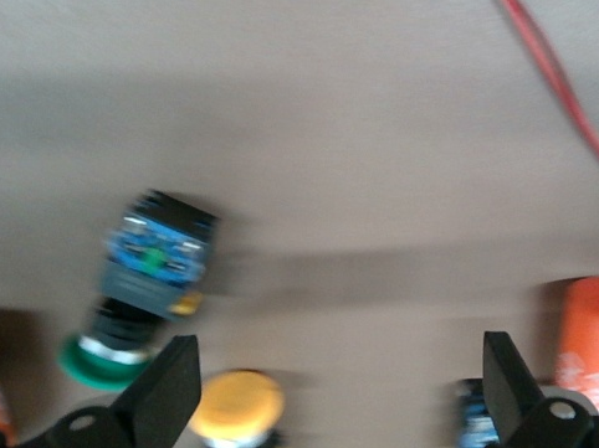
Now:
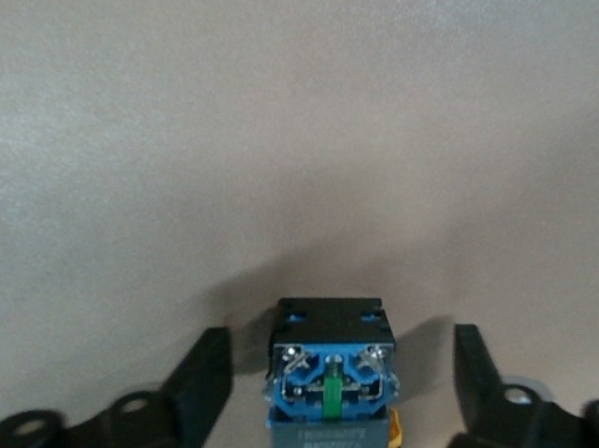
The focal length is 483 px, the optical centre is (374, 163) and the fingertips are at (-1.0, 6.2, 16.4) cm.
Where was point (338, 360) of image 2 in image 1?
[168, 240]
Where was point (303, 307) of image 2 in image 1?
[161, 199]
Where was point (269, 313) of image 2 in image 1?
[135, 193]
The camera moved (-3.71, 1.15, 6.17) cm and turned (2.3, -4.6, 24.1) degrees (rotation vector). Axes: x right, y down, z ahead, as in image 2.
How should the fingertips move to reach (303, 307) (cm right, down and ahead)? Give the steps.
Match in image 1: (161, 199)
Lens distortion: small
Corrected for the turn = (161, 199) rotated by (-2.3, 4.6, -24.1) degrees = (239, 291)
Disparity in x = 239 - 303 = -64 px
Pixels from centre = 239 - 374 = -135 px
Depth = (focal length * move right - pixels from centre * move ahead) / disparity = (483 * (-3.71) - (-135) * 6.17) / (-64) = (-1791.93 - (-832.95)) / (-64) = -958.98 / (-64) = 15.0 cm
Right of the camera = (x - centre x) * depth / focal length = (303 - 374) * 15.0 / 483 = -2.2 cm
Down from the camera = (y - centre y) * depth / focal length = (307 - 163) * 15.0 / 483 = 4.5 cm
Offset = (right, down, depth) - fingertips = (-2.2, 4.5, 15.0) - (-1.0, 6.2, 16.4) = (-1.2, -1.7, -1.4) cm
Is that point where the fingertips would close? no
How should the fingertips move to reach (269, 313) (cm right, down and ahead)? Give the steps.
Match in image 1: (135, 193)
Lens distortion: small
Corrected for the turn = (135, 193) rotated by (-2.3, 4.6, -24.1) degrees = (215, 295)
Disparity in x = 215 - 269 = -54 px
Pixels from centre = 215 - 374 = -159 px
Depth = (focal length * move right - pixels from centre * move ahead) / disparity = (483 * (-3.71) - (-159) * 6.17) / (-54) = (-1791.93 - (-981.03)) / (-54) = -810.9 / (-54) = 15.0 cm
Right of the camera = (x - centre x) * depth / focal length = (269 - 374) * 15.0 / 483 = -3.3 cm
Down from the camera = (y - centre y) * depth / focal length = (313 - 163) * 15.0 / 483 = 4.7 cm
Offset = (right, down, depth) - fingertips = (-3.3, 4.7, 15.0) - (-1.0, 6.2, 16.4) = (-2.3, -1.5, -1.4) cm
Is that point where the fingertips would close? maybe
